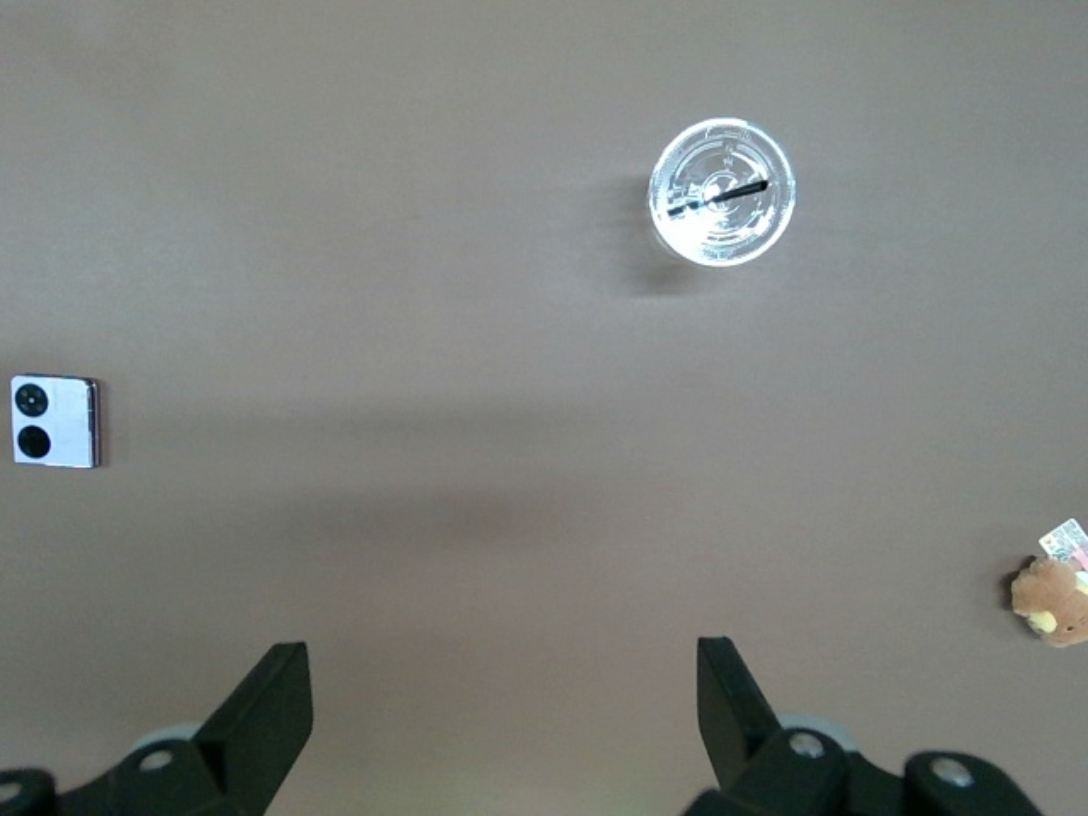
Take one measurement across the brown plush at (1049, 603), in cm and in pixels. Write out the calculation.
True size ~ 8.0 cm
Edge pixels: (1049, 558), (1049, 643)
Apparent size = 643 - 558 = 85 px
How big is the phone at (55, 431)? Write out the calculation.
True size ~ 8.6 cm
Edge pixels: (55, 376), (55, 466)
Apparent size = 466 - 376 = 90 px
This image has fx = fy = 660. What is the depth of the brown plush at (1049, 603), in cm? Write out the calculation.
Distance = focal length * true size / apparent size = 660 * 8.0 / 85 = 62.1 cm
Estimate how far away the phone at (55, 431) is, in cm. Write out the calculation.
Distance = focal length * true size / apparent size = 660 * 8.6 / 90 = 63.1 cm
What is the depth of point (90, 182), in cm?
59.6
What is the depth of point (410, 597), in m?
0.637
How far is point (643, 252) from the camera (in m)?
0.583
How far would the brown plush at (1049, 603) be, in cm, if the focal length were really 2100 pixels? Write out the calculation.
Distance = focal length * true size / apparent size = 2100 * 8.0 / 85 = 197.6 cm
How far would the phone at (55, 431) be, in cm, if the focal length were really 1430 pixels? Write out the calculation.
Distance = focal length * true size / apparent size = 1430 * 8.6 / 90 = 136.6 cm
